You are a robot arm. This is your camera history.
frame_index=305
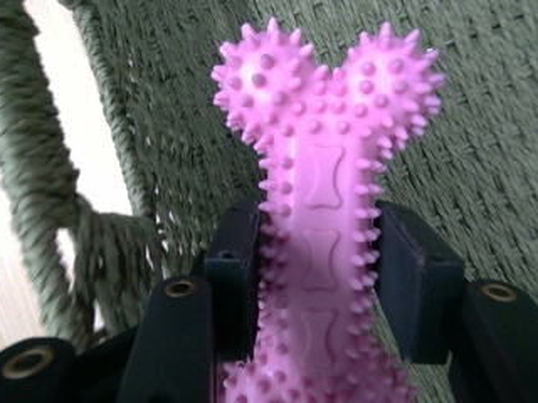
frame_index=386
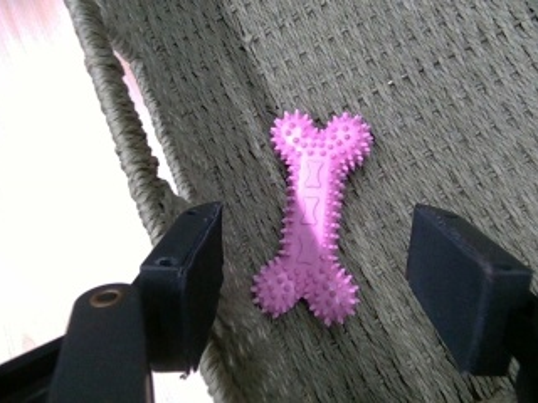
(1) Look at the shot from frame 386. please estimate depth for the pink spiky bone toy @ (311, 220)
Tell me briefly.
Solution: Maybe 19.6cm.
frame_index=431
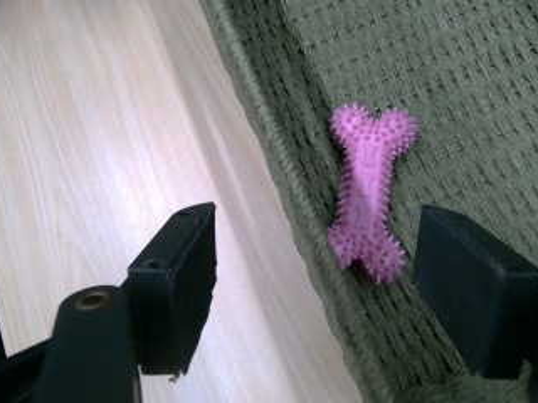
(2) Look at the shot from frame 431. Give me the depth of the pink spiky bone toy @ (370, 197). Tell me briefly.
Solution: 23.0cm.
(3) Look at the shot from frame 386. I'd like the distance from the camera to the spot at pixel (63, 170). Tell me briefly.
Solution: Estimated at 26.7cm.
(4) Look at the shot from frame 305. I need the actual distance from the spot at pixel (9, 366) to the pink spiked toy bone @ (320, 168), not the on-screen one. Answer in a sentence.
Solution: They're about 6.2cm apart.
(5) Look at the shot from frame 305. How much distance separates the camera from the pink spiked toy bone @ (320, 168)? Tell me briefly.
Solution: 7.8cm or so.
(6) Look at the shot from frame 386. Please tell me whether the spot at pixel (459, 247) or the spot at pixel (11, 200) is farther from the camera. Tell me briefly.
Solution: The spot at pixel (11, 200), I'd say.
